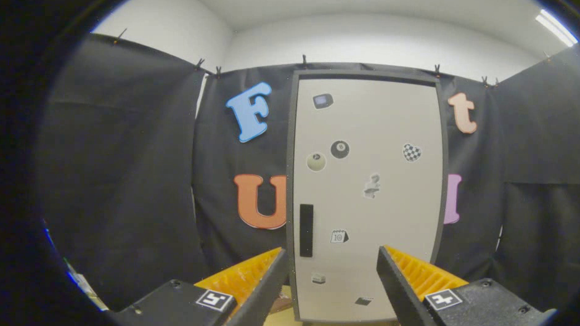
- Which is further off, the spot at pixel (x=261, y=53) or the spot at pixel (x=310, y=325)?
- the spot at pixel (x=261, y=53)
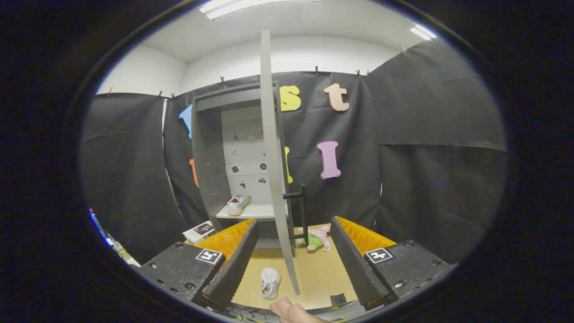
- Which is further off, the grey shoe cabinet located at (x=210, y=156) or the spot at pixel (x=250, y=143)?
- the spot at pixel (x=250, y=143)
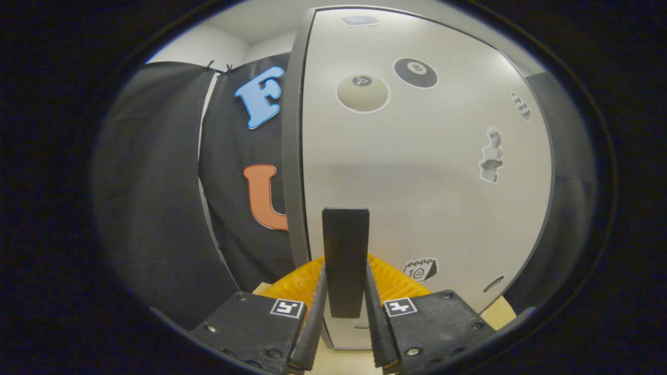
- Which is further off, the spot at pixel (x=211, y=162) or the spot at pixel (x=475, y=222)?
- the spot at pixel (x=211, y=162)
